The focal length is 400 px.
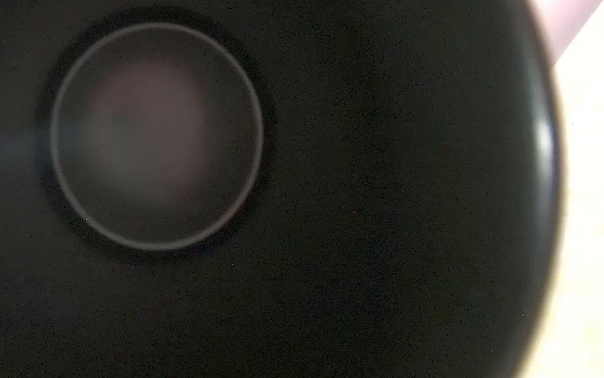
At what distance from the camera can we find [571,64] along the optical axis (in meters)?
0.589

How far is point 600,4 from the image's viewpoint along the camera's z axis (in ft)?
1.962

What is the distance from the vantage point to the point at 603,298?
1.431 ft

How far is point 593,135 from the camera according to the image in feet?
1.695

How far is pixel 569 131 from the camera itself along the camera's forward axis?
54.5 centimetres

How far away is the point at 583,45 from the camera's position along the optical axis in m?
0.587

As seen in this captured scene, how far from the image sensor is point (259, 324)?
0.088 meters

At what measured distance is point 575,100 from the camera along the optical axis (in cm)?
55.9

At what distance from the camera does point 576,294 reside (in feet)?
1.493
